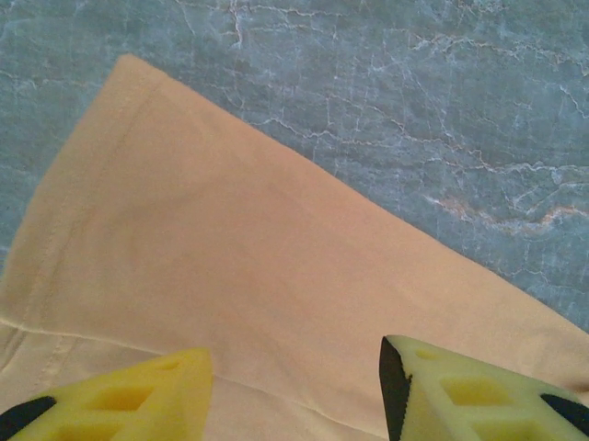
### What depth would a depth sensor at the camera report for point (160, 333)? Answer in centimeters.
16.6 cm

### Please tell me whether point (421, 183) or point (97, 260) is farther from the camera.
Point (421, 183)

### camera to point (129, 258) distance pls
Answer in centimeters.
15.9 cm

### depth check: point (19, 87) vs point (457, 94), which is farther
Point (457, 94)

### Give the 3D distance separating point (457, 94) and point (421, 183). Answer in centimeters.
5.5 cm

